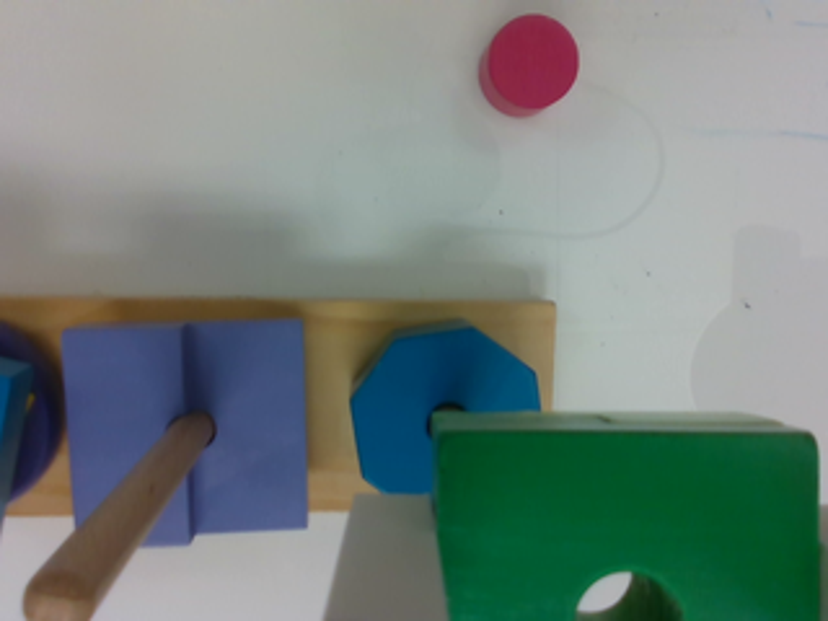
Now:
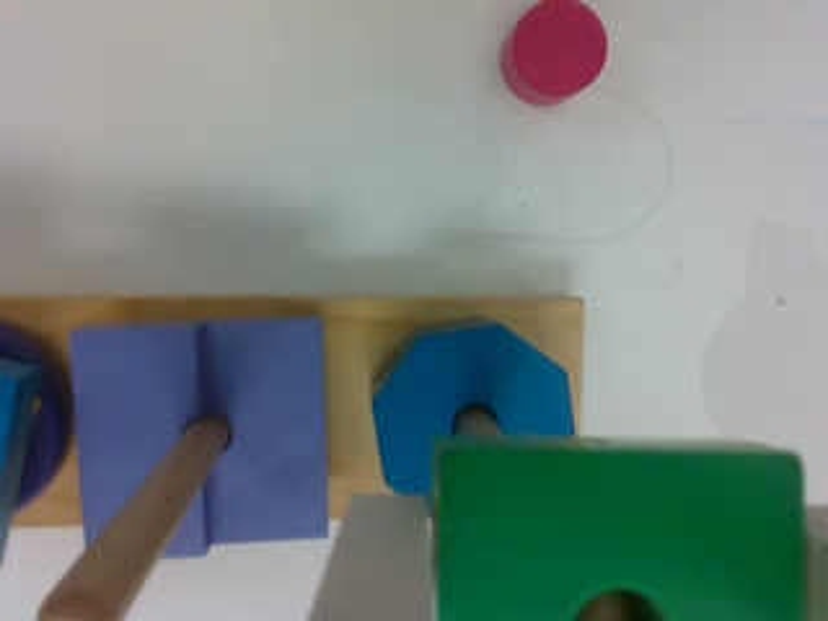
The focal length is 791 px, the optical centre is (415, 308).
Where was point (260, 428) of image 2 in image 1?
[242, 424]
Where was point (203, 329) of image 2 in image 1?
[189, 329]
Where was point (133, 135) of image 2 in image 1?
[124, 142]
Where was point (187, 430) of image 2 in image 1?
[172, 426]
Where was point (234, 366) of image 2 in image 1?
[218, 364]
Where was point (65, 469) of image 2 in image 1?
[58, 462]
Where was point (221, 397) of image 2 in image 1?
[205, 394]
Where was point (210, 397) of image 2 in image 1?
[195, 394]
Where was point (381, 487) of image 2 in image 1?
[359, 481]
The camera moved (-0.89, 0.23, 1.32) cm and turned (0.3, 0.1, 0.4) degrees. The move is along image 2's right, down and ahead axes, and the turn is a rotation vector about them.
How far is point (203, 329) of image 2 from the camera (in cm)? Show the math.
Match in image 1: (189, 329)
Lens distortion: small
Corrected for the turn = (189, 329) rotated by (-0.3, -0.1, -0.4) degrees = (188, 335)
Disparity in x = 188 − 203 = -15 px
Pixels from centre = 188 − 415 = -227 px
Depth = (focal length × move right − pixels from centre × move ahead) / disparity = (791 × (-0.89) − (-227) × 1.32) / (-15) = (-703.99 − (-299.64)) / (-15) = -404.35 / (-15) = 27.0 cm
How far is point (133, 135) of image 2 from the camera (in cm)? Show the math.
Match in image 1: (124, 142)
Lens distortion: small
Corrected for the turn = (124, 142) rotated by (-0.3, -0.1, -0.4) degrees = (122, 148)
Disparity in y = 148 − 135 = 13 px
Pixels from centre = 148 − 308 = -160 px
Depth = (focal length × move down − pixels from centre × move ahead) / disparity = (791 × 0.23 − (-160) × 1.32) / 13 = (181.93 − (-211.2)) / 13 = 393.13 / 13 = 30.2 cm
